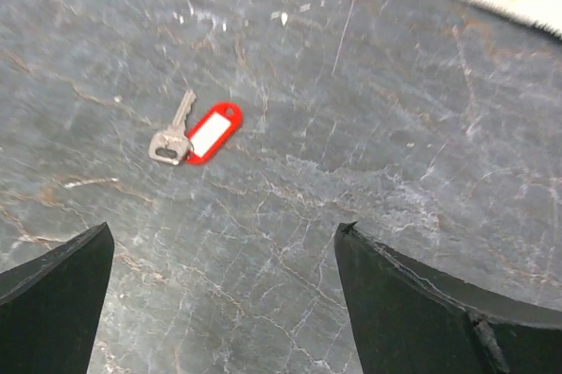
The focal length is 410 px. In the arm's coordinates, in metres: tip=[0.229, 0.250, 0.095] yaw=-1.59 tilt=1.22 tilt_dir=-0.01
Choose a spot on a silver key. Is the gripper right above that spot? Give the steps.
Silver key: at (169, 147)
Spot straight below the gripper: (228, 267)
Error right in the image: about -0.037 m
Error up in the image: about 0.074 m
Image right, in the arm's axes = (cos(yaw), sin(yaw)) = (cos(-1.59), sin(-1.59)) = (-0.019, -1.000)
Image up, in the arm's axes = (-sin(yaw), cos(yaw)) = (1.000, -0.019)
Move = error right * image right + error up * image up = -0.037 * (-0.019, -1.000) + 0.074 * (1.000, -0.019) = (0.075, 0.036) m
Target = tip + move = (0.229, 0.250) + (0.075, 0.036) = (0.304, 0.286) m
Distance to move = sqrt(0.075^2 + 0.036^2) = 0.083 m
Lined up (within 0.02 m)? 0.083 >= 0.02, so no
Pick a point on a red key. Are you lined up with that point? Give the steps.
Red key: at (208, 134)
Spot straight below the gripper: (228, 267)
Error right in the image: about -0.014 m
Error up in the image: about 0.082 m
Image right, in the arm's axes = (cos(yaw), sin(yaw)) = (cos(-1.59), sin(-1.59)) = (-0.019, -1.000)
Image up, in the arm's axes = (-sin(yaw), cos(yaw)) = (1.000, -0.019)
Move = error right * image right + error up * image up = -0.014 * (-0.019, -1.000) + 0.082 * (1.000, -0.019) = (0.082, 0.012) m
Target = tip + move = (0.229, 0.250) + (0.082, 0.012) = (0.311, 0.262) m
Distance to move = sqrt(0.082^2 + 0.012^2) = 0.083 m
Lined up (within 0.02 m)? 0.083 >= 0.02, so no
